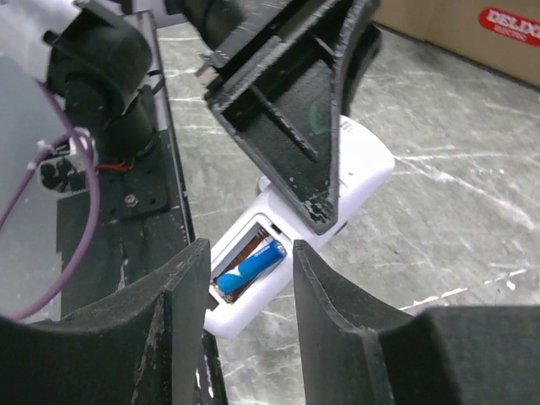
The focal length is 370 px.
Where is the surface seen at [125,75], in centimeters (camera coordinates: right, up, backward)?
(-12.3, 10.7, -30.6)

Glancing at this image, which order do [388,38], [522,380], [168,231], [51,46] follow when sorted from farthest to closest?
[388,38]
[168,231]
[51,46]
[522,380]

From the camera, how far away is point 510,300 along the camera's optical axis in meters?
0.31

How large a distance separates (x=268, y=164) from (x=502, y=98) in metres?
0.39

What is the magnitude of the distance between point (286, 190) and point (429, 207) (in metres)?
0.23

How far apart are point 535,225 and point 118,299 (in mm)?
386

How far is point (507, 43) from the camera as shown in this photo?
0.43 m

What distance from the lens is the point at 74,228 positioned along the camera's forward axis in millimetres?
360

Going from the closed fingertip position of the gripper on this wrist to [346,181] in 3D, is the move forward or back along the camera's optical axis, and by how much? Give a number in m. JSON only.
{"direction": "forward", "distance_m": 0.035}

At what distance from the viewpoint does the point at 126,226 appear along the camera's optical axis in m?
0.36

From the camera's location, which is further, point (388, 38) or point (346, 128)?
point (388, 38)

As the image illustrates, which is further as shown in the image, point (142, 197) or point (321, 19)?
point (142, 197)

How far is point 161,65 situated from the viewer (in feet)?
1.66

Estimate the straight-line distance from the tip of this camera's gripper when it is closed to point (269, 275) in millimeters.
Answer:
51

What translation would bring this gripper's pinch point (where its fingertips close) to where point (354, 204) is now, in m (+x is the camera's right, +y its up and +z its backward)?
(0.052, 0.017, -0.040)

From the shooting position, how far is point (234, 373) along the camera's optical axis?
287 mm

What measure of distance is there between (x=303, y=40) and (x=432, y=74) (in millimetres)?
362

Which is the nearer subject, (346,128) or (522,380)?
(522,380)

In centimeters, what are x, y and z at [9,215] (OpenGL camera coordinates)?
(-27.1, -1.4, -37.2)

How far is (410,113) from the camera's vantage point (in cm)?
43.4

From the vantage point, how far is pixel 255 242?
0.20 metres

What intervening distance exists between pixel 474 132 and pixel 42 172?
0.47m

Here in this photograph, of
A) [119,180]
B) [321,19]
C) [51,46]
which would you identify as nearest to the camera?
[321,19]

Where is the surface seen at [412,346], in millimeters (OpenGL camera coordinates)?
(14, -14, -36)

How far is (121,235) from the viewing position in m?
0.35

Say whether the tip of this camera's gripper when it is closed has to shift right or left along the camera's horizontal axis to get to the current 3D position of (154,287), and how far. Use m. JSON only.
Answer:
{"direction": "left", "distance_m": 0.021}

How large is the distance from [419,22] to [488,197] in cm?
26.3
